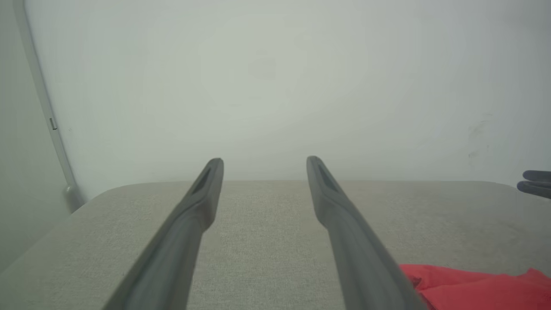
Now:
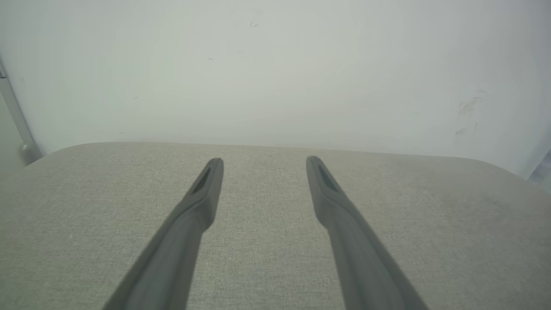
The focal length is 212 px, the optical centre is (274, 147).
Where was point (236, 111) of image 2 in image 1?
[256, 148]
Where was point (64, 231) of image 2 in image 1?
[127, 265]
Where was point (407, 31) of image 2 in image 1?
[407, 69]
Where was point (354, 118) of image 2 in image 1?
[367, 148]
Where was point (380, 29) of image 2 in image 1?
[382, 69]
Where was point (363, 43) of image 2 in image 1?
[367, 82]
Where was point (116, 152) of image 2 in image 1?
[157, 192]
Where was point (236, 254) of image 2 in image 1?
[273, 282]
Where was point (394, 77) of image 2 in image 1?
[401, 109]
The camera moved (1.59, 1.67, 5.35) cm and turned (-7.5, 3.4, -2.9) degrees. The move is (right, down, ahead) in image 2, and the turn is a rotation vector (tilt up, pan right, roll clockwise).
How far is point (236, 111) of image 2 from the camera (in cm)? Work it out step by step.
Match in image 1: (256, 148)
Lens distortion: small
Corrected for the turn = (256, 148) rotated by (7.5, -3.4, 2.9) degrees = (244, 119)
Disparity in x = 244 - 236 = 8 px, too small to triangulate
Estimated depth: about 61.9 cm
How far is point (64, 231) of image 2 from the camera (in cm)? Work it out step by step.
Match in image 1: (127, 265)
Lens distortion: too large to triangulate
Estimated depth: about 22.7 cm
